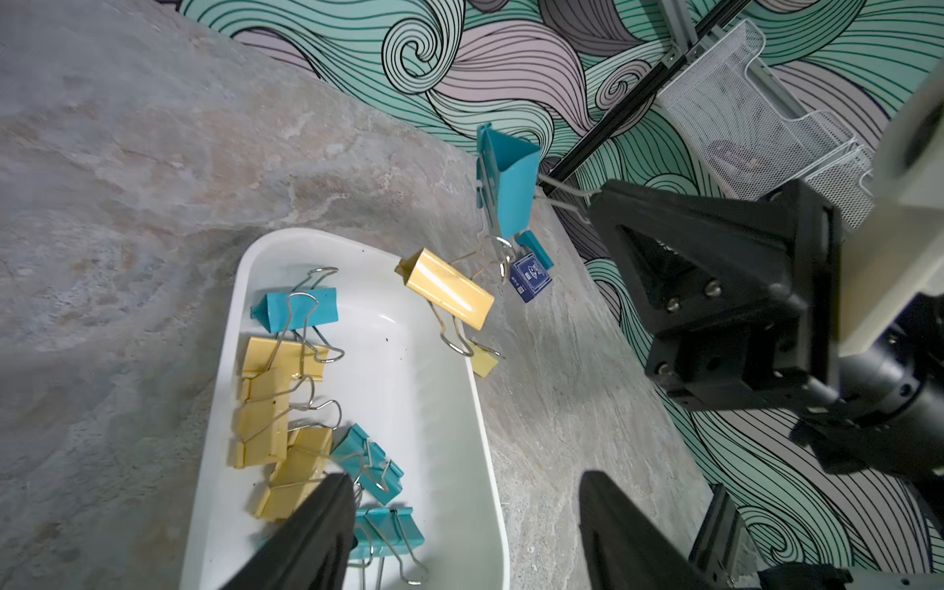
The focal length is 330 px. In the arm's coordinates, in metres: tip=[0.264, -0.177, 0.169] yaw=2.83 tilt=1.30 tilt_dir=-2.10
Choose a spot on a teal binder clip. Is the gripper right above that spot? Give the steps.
Teal binder clip: at (359, 456)
Spot straight below the gripper: (297, 559)
Error right in the image ≈ 0.018 m
Error up in the image ≈ 0.053 m
Image right, in the arm's axes = (cos(yaw), sin(yaw)) = (cos(2.83), sin(2.83)) = (-0.952, 0.307)
Image up, in the arm's axes = (-sin(yaw), cos(yaw)) = (-0.307, -0.952)
Move = error right * image right + error up * image up = 0.018 * (-0.952, 0.307) + 0.053 * (-0.307, -0.952) = (-0.033, -0.045) m
New position = tip + move = (0.264, -0.177) + (-0.033, -0.045) = (0.231, -0.222) m
Distance to move = sqrt((-0.033)^2 + (-0.045)^2) = 0.056 m
Lined up (within 0.02 m)? 0.056 >= 0.02, so no
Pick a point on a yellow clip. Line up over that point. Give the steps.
Yellow clip: at (430, 277)
Spot straight below the gripper: (297, 559)
Error right in the image ≈ -0.009 m, after correcting for the viewing angle (in raw pixels, the point is right of the landing spot)
Error up in the image ≈ 0.091 m
Image right, in the arm's axes = (cos(yaw), sin(yaw)) = (cos(2.83), sin(2.83)) = (-0.952, 0.307)
Image up, in the arm's axes = (-sin(yaw), cos(yaw)) = (-0.307, -0.952)
Move = error right * image right + error up * image up = -0.009 * (-0.952, 0.307) + 0.091 * (-0.307, -0.952) = (-0.019, -0.089) m
New position = tip + move = (0.264, -0.177) + (-0.019, -0.089) = (0.245, -0.266) m
Distance to move = sqrt((-0.019)^2 + (-0.089)^2) = 0.091 m
Lined up before the move (within 0.02 m)? 0.091 >= 0.02, so no
